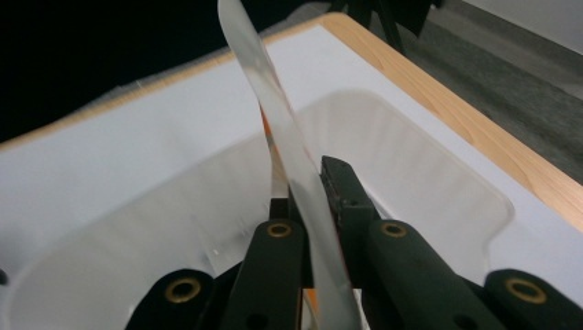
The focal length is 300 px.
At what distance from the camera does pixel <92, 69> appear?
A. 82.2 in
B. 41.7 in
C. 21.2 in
B

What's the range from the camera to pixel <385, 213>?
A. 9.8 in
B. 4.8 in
A

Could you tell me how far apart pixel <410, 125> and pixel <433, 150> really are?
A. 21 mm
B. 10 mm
A

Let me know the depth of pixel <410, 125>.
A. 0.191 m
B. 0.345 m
A

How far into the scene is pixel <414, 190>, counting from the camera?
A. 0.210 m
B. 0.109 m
A

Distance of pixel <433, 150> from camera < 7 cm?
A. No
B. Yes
A

